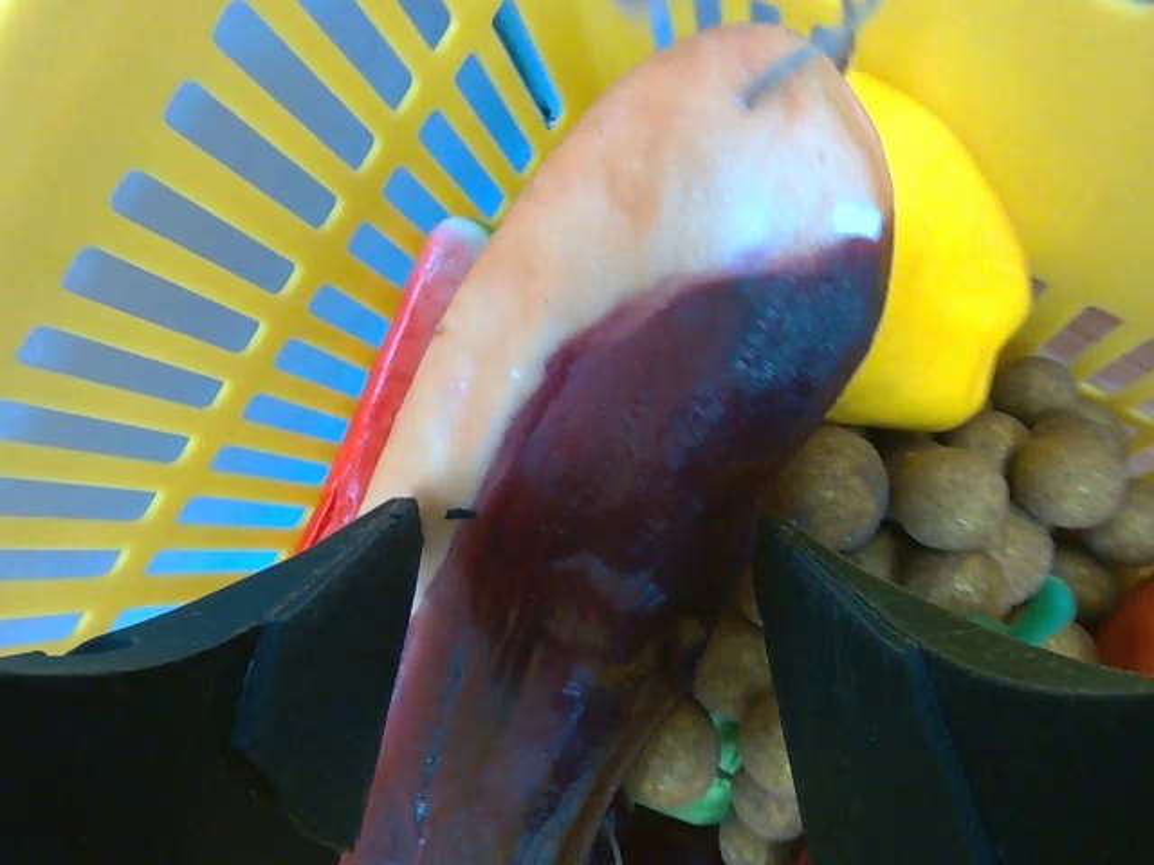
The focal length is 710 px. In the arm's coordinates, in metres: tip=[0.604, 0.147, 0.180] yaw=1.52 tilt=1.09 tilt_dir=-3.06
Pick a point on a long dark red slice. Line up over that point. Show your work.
Long dark red slice: at (613, 469)
Going straight down, the gripper lands at: (584, 526)
Gap right in the picture ≈ 0.011 m
Gap up in the picture ≈ 0.009 m
Picture right, in the arm's axes = (cos(yaw), sin(yaw)) = (cos(1.52), sin(1.52)) = (0.051, 0.999)
Picture up, in the arm's axes = (-sin(yaw), cos(yaw)) = (-0.999, 0.051)
Move = gap right · picture right + gap up · picture up = 0.011 · (0.051, 0.999) + 0.009 · (-0.999, 0.051) = (-0.008, 0.011) m
New position = tip + move = (0.604, 0.147) + (-0.008, 0.011) = (0.596, 0.158) m
Length of the move = √((-0.008)² + 0.011²) = 0.014 m
Lined up before moving (within 0.02 m)? 0.014 < 0.02, so yes
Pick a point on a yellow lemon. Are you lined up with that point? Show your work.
Yellow lemon: at (940, 269)
Going straight down, the gripper lands at: (584, 526)
Gap right in the picture ≈ 0.074 m
Gap up in the picture ≈ 0.055 m
Picture right, in the arm's axes = (cos(yaw), sin(yaw)) = (cos(1.52), sin(1.52)) = (0.051, 0.999)
Picture up, in the arm's axes = (-sin(yaw), cos(yaw)) = (-0.999, 0.051)
Move = gap right · picture right + gap up · picture up = 0.074 · (0.051, 0.999) + 0.055 · (-0.999, 0.051) = (-0.051, 0.077) m
New position = tip + move = (0.604, 0.147) + (-0.051, 0.077) = (0.553, 0.224) m
Length of the move = √((-0.051)² + 0.077²) = 0.092 m
Lined up (within 0.02 m)? 0.092 ≥ 0.02, so no
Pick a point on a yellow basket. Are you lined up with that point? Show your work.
Yellow basket: at (179, 269)
Going straight down, the gripper lands at: (584, 526)
Gap right in the picture ≈ -0.069 m
Gap up in the picture ≈ 0.045 m
Picture right, in the arm's axes = (cos(yaw), sin(yaw)) = (cos(1.52), sin(1.52)) = (0.051, 0.999)
Picture up, in the arm's axes = (-sin(yaw), cos(yaw)) = (-0.999, 0.051)
Move = gap right · picture right + gap up · picture up = -0.069 · (0.051, 0.999) + 0.045 · (-0.999, 0.051) = (-0.048, -0.067) m
New position = tip + move = (0.604, 0.147) + (-0.048, -0.067) = (0.556, 0.080) m
Length of the move = √((-0.048)² + (-0.067)²) = 0.082 m
Lined up (within 0.02 m)? 0.082 ≥ 0.02, so no
